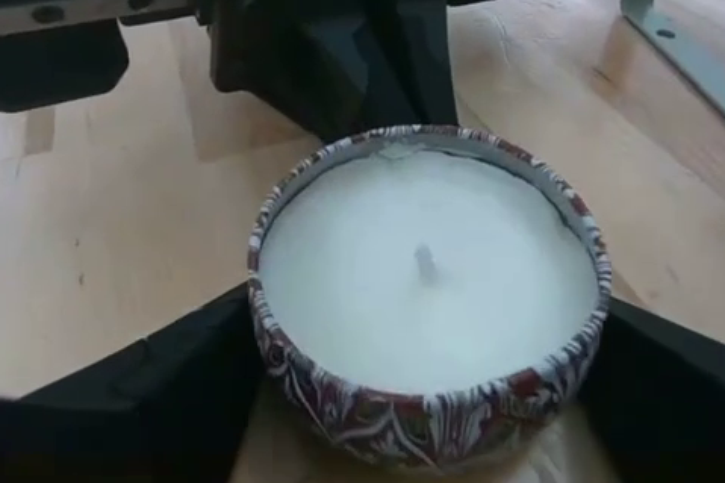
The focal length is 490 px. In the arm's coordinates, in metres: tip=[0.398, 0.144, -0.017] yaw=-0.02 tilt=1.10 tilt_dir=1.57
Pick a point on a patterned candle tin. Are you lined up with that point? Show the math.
Patterned candle tin: at (427, 294)
Where the gripper would land, going straight down: (419, 299)
Gap right in the image ≈ 0.000 m
Gap up in the image ≈ -0.012 m
Image right, in the arm's axes = (cos(yaw), sin(yaw)) = (cos(-0.02), sin(-0.02)) = (1.000, -0.020)
Image up, in the arm's axes = (-sin(yaw), cos(yaw)) = (0.020, 1.000)
Move = gap right * image right + gap up * image up = 0.000 * (1.000, -0.020) + (-0.012) * (0.020, 1.000) = (0.000, -0.012) m
Target = tip + move = (0.398, 0.144) + (0.000, -0.012) = (0.398, 0.132) m
Length of the move = sqrt(0.000^2 + (-0.012)^2) = 0.012 m
Lined up (within 0.02 m)? 0.012 < 0.02, so yes
